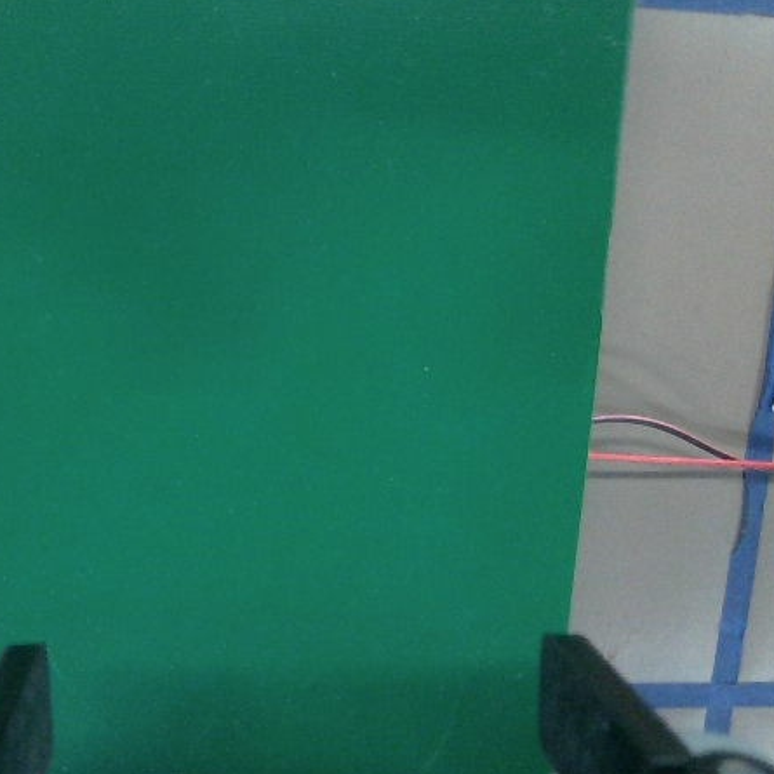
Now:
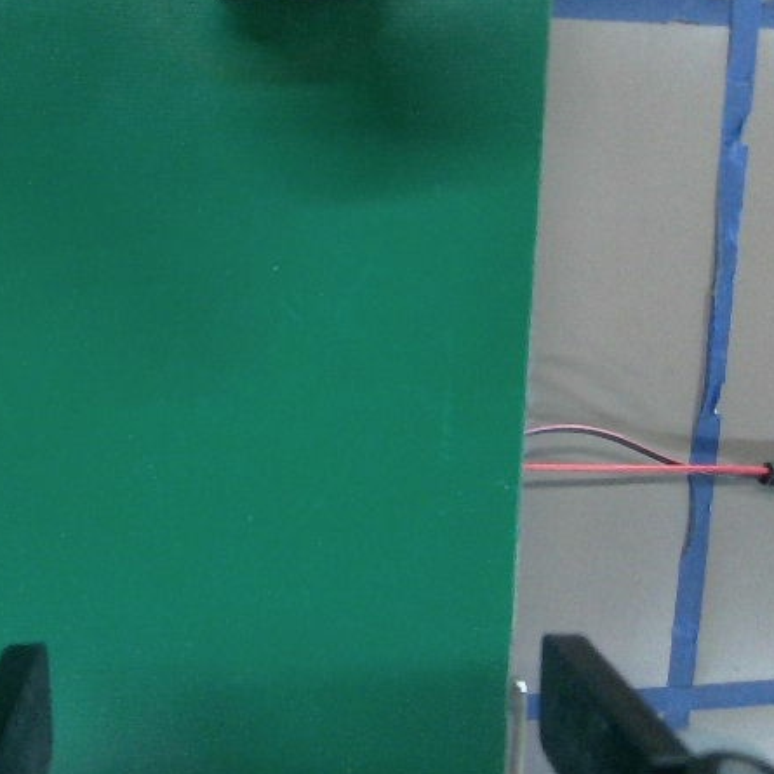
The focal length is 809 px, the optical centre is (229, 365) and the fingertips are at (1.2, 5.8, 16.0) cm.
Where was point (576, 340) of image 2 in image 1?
[634, 331]
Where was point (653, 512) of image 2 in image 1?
[705, 507]
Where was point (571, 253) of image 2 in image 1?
[632, 245]
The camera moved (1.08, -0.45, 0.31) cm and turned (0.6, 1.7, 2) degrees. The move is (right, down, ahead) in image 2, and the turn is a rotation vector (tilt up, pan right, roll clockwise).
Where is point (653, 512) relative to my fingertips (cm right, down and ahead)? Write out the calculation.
Match in image 1: (705, 507)
Lens distortion: small
Without the rotation = (705, 507) rotated by (-0.6, -1.7, -2) degrees = (679, 497)
Shift in x = 679 - 653 = 26 px
Pixels from centre = 679 - 229 = 450 px
Depth = (focal length · move right - pixels from centre · move ahead) / shift = (809 · 1.08 - 450 · 0.31) / 26 = (873.72 - 139.5) / 26 = 734.22 / 26 = 28.2 cm
Right of the camera = (x - centre x) · depth / focal length = (653 - 229) · 28.2 / 809 = 14.8 cm
Down from the camera = (y - centre y) · depth / focal length = (512 - 365) · 28.2 / 809 = 5.1 cm
From the fingertips = (right, down, depth) - fingertips = (14.8, 5.1, 28.2) - (1.2, 5.8, 16.0) = (13.6, -0.7, 12.2) cm
Between the fingers? no
